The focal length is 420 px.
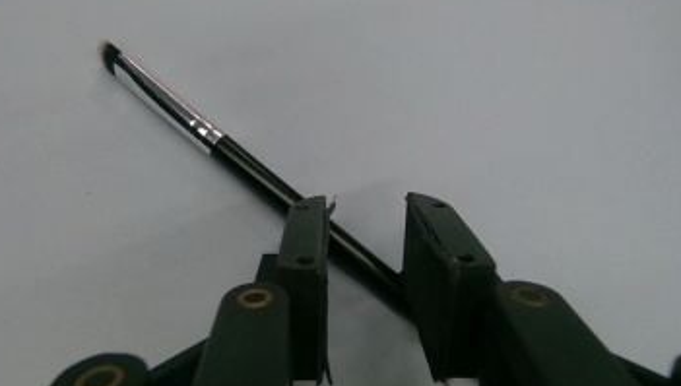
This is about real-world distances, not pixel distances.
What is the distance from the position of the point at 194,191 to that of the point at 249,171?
0.64 inches

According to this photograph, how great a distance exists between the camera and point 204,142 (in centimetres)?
12.2

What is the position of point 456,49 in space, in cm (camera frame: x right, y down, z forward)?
(4.1, -5.0, 15.1)

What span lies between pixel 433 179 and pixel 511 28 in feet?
0.240

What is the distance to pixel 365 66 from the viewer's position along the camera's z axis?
0.469 ft

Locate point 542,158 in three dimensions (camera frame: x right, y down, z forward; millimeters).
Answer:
(64, -11, 137)

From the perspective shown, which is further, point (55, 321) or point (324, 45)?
point (324, 45)

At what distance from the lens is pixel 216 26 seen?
0.467ft

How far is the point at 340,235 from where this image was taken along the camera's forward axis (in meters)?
0.114

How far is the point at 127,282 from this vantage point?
0.104 meters

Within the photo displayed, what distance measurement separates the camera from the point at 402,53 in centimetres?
14.7

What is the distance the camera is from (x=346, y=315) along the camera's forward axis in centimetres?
10.8

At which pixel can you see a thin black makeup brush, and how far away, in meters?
(202, 136), 0.122 meters

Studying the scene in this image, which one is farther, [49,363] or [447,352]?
[49,363]

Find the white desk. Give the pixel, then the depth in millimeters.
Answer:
(540, 92), 148 millimeters

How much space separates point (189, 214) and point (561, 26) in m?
0.150

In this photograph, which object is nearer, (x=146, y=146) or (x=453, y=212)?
(x=453, y=212)

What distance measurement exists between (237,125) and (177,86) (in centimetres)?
2.4

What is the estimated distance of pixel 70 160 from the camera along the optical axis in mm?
116
